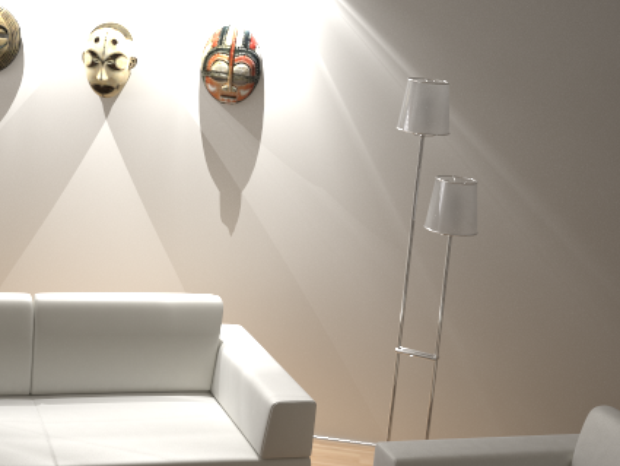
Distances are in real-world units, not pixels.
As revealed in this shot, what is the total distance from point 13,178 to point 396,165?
1.68 meters

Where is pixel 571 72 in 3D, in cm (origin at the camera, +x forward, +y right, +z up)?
(534, 110, 68)

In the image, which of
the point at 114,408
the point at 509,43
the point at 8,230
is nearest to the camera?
the point at 114,408

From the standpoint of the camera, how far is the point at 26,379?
476 centimetres

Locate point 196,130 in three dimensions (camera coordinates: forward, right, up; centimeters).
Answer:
(552, -49, 44)

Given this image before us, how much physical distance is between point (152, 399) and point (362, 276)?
1.17 meters

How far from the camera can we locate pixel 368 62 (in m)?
5.40

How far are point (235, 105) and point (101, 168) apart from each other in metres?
0.66

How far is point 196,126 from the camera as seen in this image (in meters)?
5.52

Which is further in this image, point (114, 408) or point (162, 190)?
point (162, 190)

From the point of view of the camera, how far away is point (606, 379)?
560 centimetres

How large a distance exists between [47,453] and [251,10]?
2078mm

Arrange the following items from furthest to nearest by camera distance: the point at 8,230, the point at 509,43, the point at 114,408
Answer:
1. the point at 8,230
2. the point at 509,43
3. the point at 114,408

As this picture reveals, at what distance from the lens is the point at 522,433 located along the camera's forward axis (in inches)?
224

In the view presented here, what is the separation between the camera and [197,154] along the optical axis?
5.54 meters

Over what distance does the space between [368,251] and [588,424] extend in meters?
1.56

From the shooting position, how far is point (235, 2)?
17.7 ft

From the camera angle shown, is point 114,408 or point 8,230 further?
point 8,230

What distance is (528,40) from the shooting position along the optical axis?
17.5 feet

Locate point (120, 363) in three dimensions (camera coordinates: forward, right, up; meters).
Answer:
(4.87, -0.71, -0.48)

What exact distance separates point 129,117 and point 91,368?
1.22 m

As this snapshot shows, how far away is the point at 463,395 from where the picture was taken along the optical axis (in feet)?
18.6
